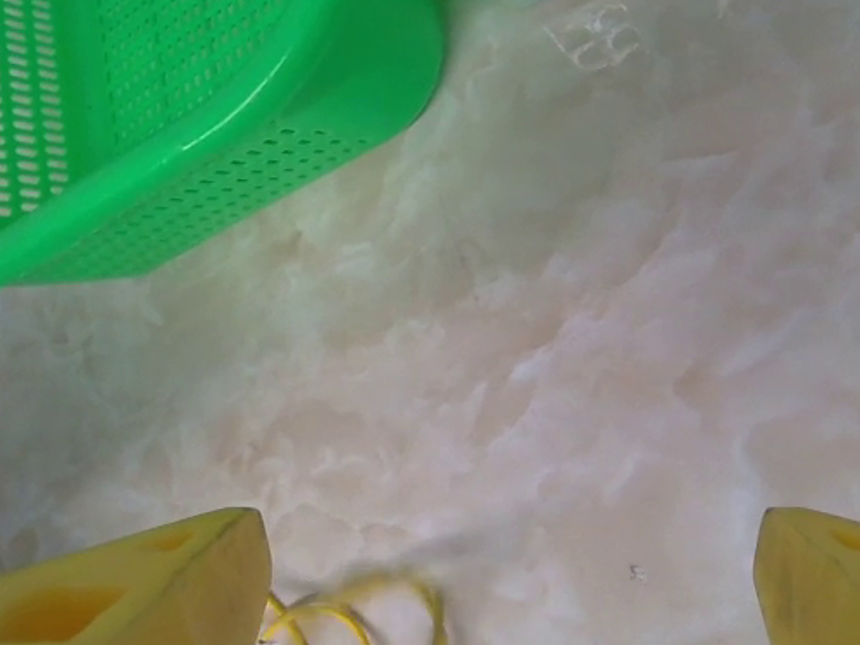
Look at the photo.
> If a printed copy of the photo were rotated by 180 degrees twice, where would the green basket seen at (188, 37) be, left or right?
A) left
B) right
A
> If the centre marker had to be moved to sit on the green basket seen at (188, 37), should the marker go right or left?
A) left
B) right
A
